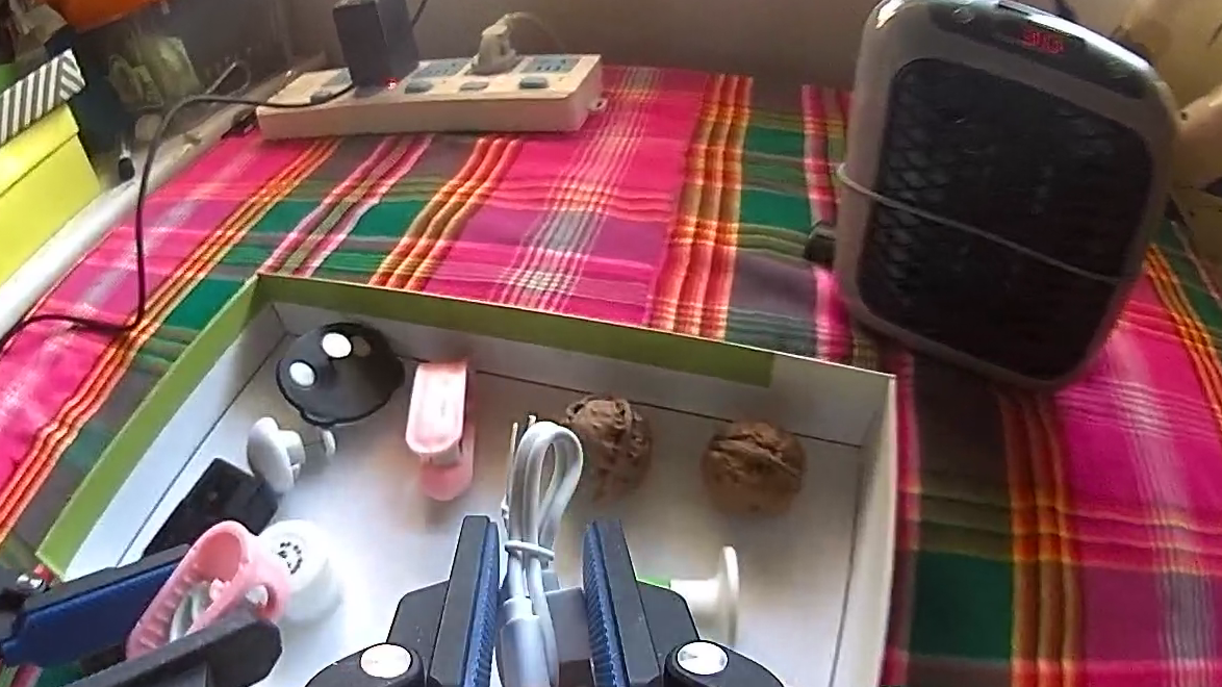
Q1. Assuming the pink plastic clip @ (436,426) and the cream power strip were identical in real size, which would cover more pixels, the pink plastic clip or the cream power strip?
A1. the pink plastic clip

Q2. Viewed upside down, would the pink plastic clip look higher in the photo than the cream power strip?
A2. yes

